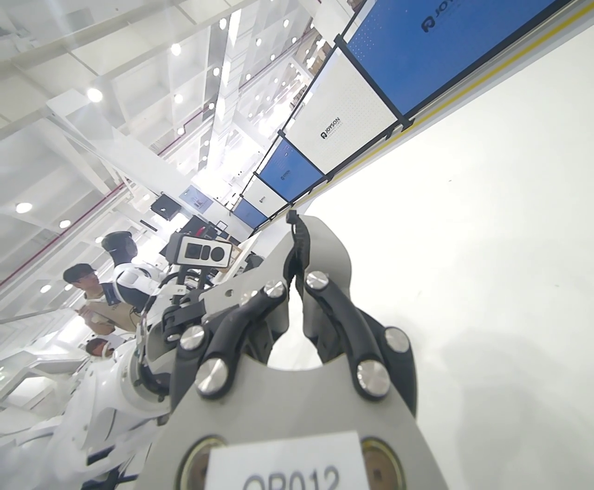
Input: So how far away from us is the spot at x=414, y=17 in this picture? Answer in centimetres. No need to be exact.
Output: Estimated at 163 centimetres.
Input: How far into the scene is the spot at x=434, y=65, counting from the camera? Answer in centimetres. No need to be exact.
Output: 179 centimetres.
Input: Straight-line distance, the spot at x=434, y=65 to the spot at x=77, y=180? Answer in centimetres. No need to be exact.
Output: Around 721 centimetres.
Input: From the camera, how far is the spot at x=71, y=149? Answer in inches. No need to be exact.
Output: Depth: 170 inches.
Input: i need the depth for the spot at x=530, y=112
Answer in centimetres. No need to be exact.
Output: It's roughly 26 centimetres from the lens.
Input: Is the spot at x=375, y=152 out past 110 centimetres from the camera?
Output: yes
